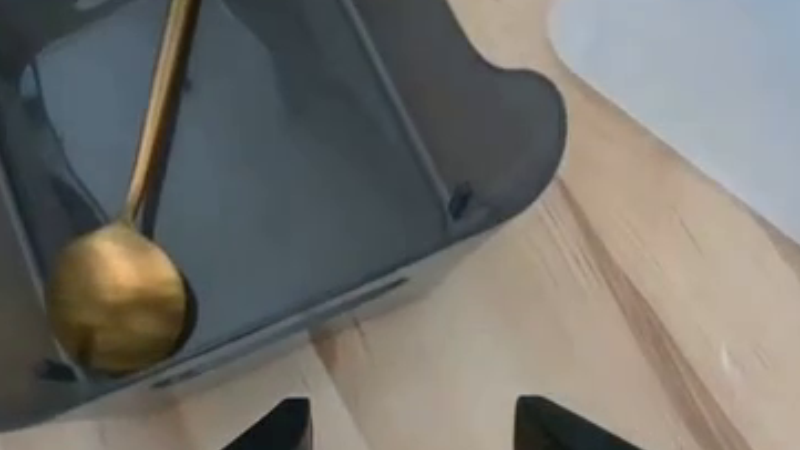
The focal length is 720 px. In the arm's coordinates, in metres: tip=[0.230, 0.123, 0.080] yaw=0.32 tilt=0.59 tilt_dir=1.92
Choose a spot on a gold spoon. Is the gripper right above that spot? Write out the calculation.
Gold spoon: at (118, 293)
Where the gripper would land: (399, 445)
Offset right in the picture ≈ -0.075 m
Offset up in the picture ≈ 0.037 m
Picture right, in the arm's axes = (cos(yaw), sin(yaw)) = (cos(0.32), sin(0.32)) = (0.949, 0.315)
Picture up, in the arm's axes = (-sin(yaw), cos(yaw)) = (-0.315, 0.949)
Move = offset right × picture right + offset up × picture up = -0.075 × (0.949, 0.315) + 0.037 × (-0.315, 0.949) = (-0.083, 0.011) m
New position = tip + move = (0.230, 0.123) + (-0.083, 0.011) = (0.147, 0.134) m
Distance to move = √((-0.083)² + 0.011²) = 0.084 m
Lined up (within 0.02 m)? 0.084 ≥ 0.02, so no
